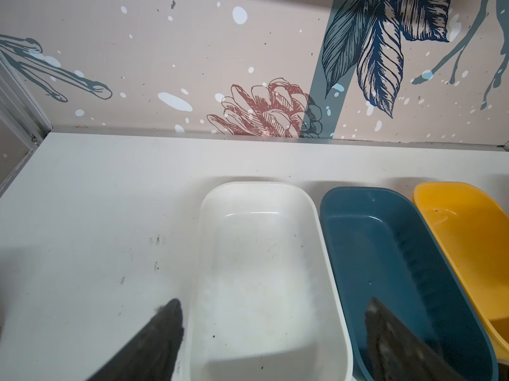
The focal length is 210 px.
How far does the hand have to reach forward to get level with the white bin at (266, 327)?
103 millimetres
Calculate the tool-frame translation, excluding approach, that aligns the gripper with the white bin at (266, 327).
left by 7 millimetres and down by 183 millimetres
